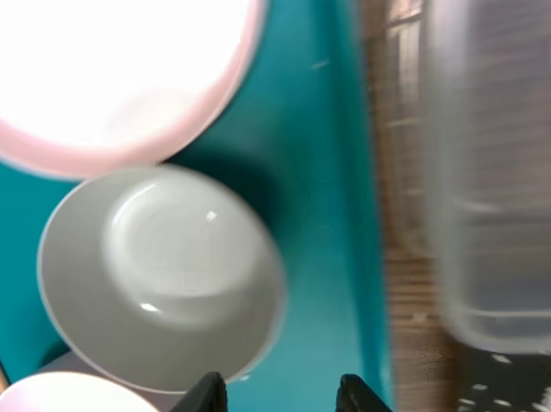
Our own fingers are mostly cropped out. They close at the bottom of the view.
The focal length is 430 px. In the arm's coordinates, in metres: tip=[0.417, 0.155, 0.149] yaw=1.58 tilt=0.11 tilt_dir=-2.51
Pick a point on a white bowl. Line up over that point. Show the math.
White bowl: pixel (159, 267)
Spot straight below the gripper: (298, 211)
Gap right in the image ≈ -0.079 m
Gap up in the image ≈ -0.033 m
Image right, in the arm's axes = (cos(yaw), sin(yaw)) = (cos(1.58), sin(1.58)) = (-0.009, 1.000)
Image up, in the arm's axes = (-sin(yaw), cos(yaw)) = (-1.000, -0.009)
Move = gap right × image right + gap up × image up = -0.079 × (-0.009, 1.000) + (-0.033) × (-1.000, -0.009) = (0.034, -0.079) m
Goal = tip + move = (0.417, 0.155) + (0.034, -0.079) = (0.451, 0.076) m
Distance to move = √(0.034² + (-0.079)²) = 0.086 m
Lined up to begin with (within 0.02 m)? 0.086 ≥ 0.02, so no
